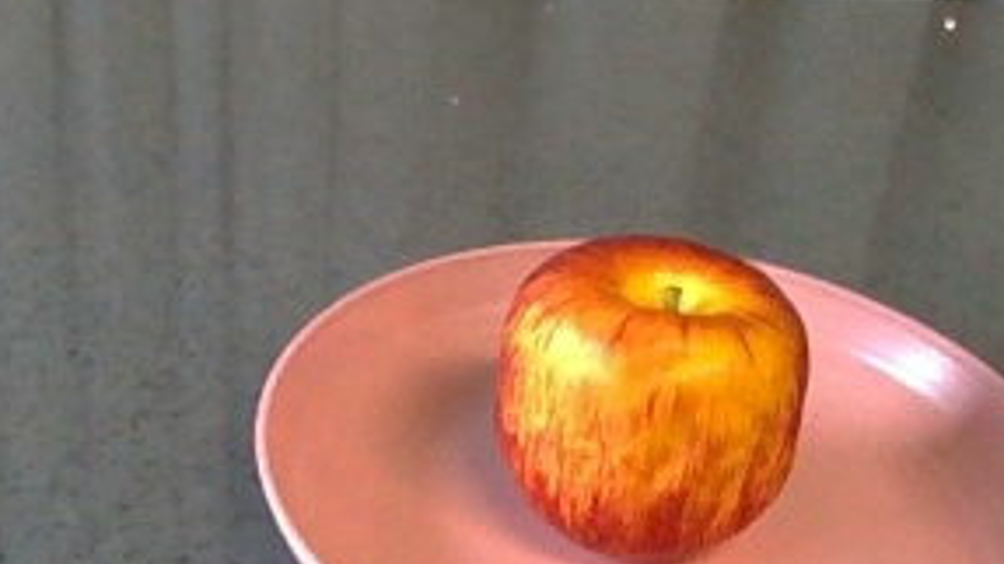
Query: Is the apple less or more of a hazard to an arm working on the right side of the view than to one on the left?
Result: more
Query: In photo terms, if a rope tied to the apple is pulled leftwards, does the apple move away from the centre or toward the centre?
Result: toward the centre
